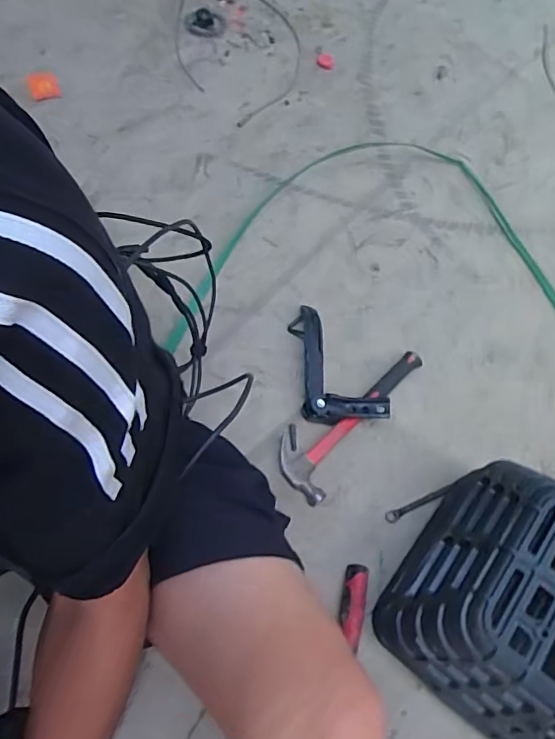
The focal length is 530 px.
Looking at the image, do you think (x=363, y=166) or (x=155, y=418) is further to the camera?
(x=363, y=166)

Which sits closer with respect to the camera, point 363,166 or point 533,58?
point 363,166

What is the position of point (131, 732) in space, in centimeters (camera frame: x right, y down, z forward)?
(-17.2, 43.0, 62.1)

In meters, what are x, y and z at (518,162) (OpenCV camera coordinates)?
(0.462, -0.398, 1.014)

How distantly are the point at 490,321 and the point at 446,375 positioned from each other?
0.126 metres

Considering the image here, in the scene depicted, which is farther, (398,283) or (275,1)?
(275,1)

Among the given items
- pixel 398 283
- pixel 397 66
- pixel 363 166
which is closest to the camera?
pixel 398 283

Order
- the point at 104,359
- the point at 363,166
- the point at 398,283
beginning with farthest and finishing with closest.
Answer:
the point at 363,166
the point at 398,283
the point at 104,359

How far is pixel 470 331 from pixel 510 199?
0.315m

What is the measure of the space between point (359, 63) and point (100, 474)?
1080 mm

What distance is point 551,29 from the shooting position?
1.178 meters

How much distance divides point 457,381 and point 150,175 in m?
0.624

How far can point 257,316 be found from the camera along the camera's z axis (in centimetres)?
83.6

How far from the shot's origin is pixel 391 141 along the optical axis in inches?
39.05

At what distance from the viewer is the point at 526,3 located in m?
1.182

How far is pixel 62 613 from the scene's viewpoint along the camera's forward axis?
366 millimetres

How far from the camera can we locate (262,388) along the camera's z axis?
794 mm

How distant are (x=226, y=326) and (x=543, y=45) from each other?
971mm

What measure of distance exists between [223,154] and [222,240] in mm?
185

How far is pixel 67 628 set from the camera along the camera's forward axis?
1.196 ft

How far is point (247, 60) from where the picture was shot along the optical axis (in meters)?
1.044

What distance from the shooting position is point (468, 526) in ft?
1.919

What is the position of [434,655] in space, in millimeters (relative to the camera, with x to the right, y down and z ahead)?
(161, 292, 537)
